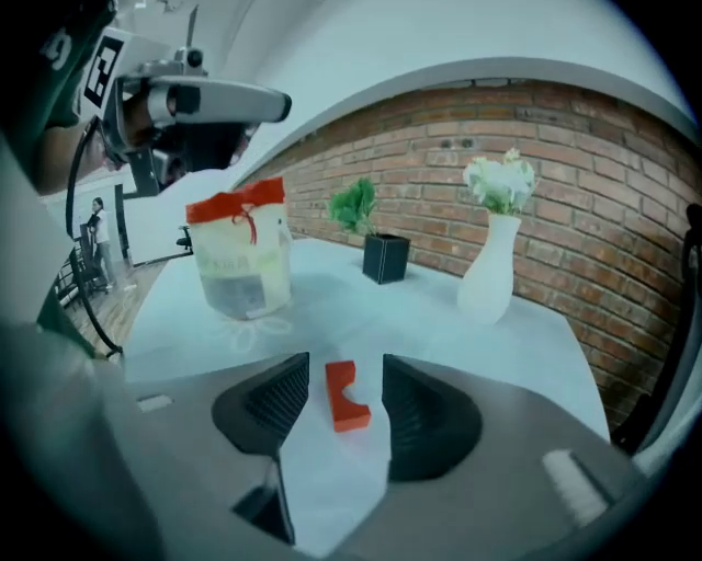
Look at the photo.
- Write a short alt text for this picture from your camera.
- Gripper over a small red block on a pale table in front of a brick wall.
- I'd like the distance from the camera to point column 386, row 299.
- About 348 mm.
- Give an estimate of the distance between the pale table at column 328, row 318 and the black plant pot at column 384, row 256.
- 201 mm
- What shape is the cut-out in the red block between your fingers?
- A rounded, roughly semicircular notch
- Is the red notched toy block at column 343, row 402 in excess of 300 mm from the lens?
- Nope.
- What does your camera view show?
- A red block with a curved notch sits between two black gripper fingers over a pale table that also holds a red-topped bag, a potted green plant and a white vase of flowers, with a brick wall behind.
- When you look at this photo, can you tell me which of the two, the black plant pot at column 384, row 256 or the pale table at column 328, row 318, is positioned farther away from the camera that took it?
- I'd go with the black plant pot.
